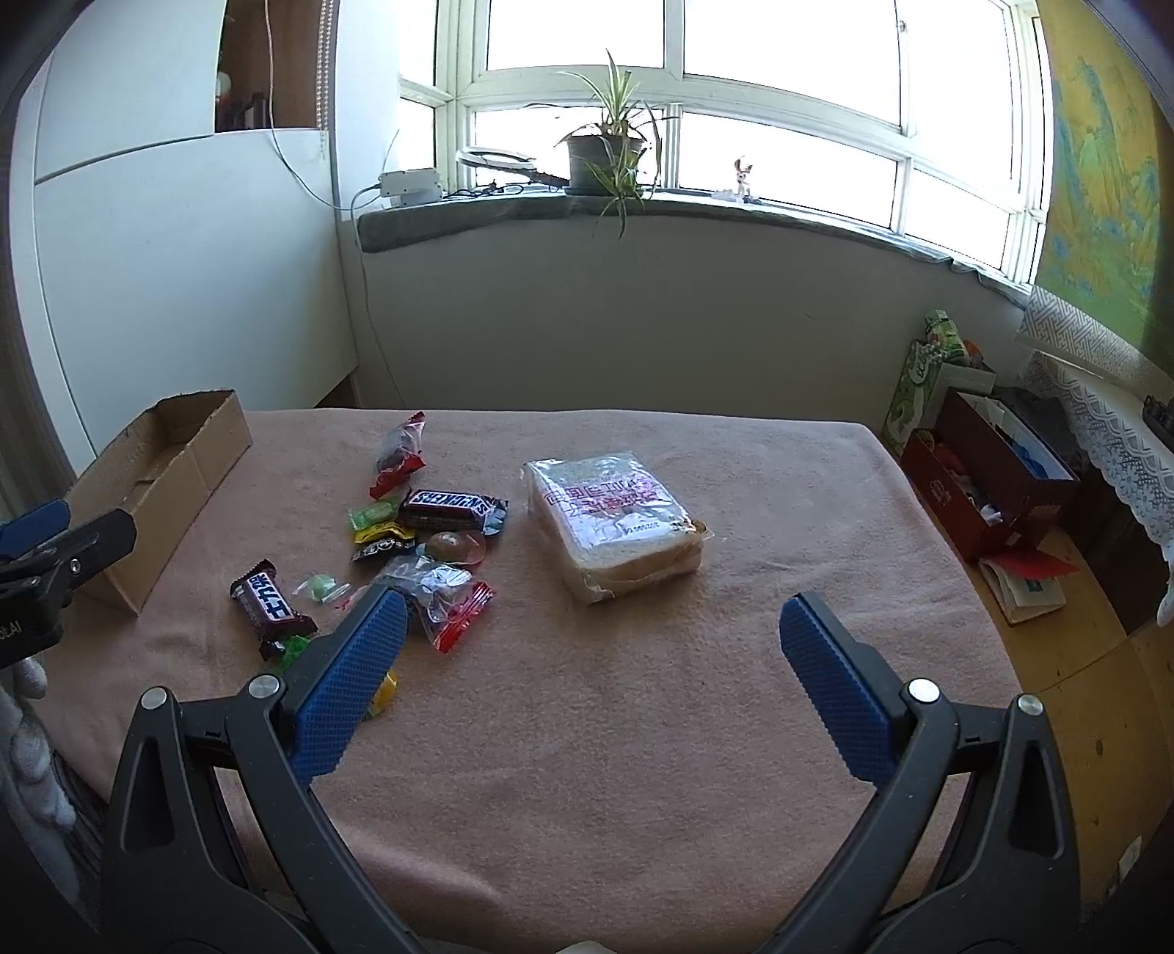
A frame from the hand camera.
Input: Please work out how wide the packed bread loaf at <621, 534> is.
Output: 7.9 cm
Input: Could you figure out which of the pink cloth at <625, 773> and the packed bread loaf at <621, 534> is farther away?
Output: the packed bread loaf
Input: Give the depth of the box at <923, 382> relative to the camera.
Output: 70.9 cm
